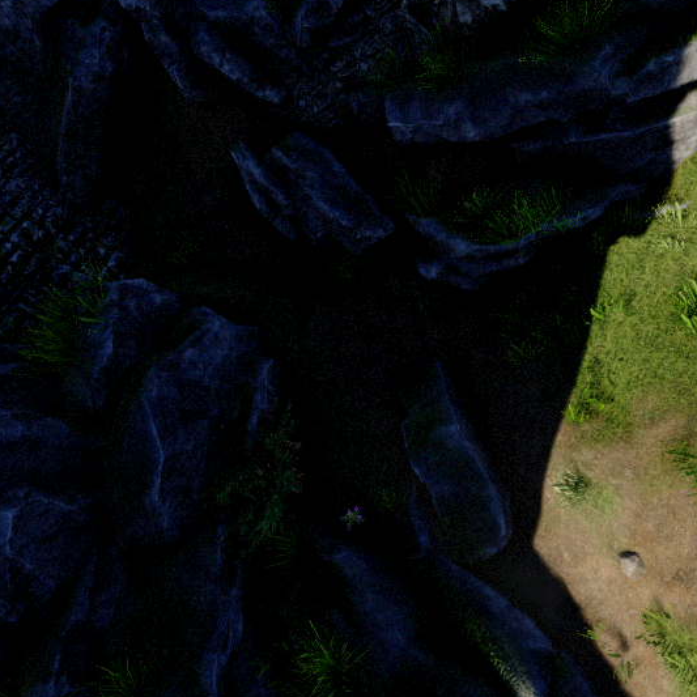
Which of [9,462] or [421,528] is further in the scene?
[421,528]

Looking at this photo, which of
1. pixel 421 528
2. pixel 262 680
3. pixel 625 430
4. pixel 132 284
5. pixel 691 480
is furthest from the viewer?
pixel 132 284

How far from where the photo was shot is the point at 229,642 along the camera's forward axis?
589 cm

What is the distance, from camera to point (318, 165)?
9.46 metres

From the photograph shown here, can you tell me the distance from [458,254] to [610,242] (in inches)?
96.3

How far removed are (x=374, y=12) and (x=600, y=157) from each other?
4724 millimetres

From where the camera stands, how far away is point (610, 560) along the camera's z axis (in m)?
6.36

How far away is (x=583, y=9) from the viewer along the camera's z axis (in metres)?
5.71

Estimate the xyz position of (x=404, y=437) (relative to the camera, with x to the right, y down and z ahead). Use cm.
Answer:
(101, 164, 776)

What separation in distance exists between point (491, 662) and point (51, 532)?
6.45m

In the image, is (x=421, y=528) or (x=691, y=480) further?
(x=421, y=528)

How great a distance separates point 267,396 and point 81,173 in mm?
9171

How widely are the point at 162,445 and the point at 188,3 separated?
31.2ft

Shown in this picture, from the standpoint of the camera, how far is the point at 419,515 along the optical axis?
24.3ft

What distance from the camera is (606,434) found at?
6588 millimetres

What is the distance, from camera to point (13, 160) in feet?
35.2

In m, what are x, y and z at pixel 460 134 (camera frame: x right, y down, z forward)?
(1.92, -3.70, 7.31)

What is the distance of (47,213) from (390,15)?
978cm

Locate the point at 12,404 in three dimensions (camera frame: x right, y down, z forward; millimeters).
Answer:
(-6204, 1039, 7447)

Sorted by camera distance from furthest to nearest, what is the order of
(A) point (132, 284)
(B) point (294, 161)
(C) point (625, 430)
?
(B) point (294, 161)
(A) point (132, 284)
(C) point (625, 430)

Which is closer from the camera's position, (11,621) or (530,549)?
(11,621)

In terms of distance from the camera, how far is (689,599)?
17.7 feet

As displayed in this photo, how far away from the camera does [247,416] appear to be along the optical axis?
757 cm
